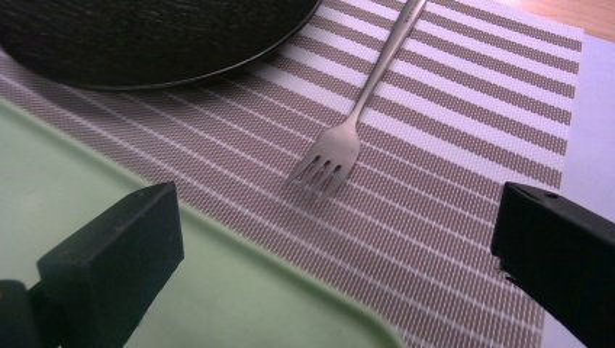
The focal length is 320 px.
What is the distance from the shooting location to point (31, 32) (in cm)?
17.9

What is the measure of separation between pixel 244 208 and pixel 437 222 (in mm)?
91

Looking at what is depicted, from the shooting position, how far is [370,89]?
0.18 m

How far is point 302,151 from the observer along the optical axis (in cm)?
16.4

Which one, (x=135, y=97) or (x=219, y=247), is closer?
(x=219, y=247)

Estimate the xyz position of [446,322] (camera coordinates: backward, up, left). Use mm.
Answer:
(-129, -61, -57)

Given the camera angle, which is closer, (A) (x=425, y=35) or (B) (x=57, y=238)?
(B) (x=57, y=238)

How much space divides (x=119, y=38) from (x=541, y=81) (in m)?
0.26

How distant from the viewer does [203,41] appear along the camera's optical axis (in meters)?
0.19

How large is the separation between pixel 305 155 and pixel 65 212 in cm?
11.4

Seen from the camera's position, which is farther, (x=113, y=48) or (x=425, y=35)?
(x=425, y=35)

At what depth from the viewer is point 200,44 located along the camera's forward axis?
0.603 feet

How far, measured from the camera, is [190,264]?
0.13m

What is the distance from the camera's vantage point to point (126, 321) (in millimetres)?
66

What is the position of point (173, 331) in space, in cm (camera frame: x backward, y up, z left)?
(-12.2, -6.1, 5.2)

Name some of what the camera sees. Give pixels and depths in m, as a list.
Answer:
- striped placemat [448,145]: 0.169 m
- metal fork [341,142]: 0.167 m
- dark round plate [145,36]: 0.190 m
- green tray [87,189]: 0.148 m

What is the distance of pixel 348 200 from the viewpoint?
0.15m

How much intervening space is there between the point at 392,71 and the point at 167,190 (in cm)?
15.7
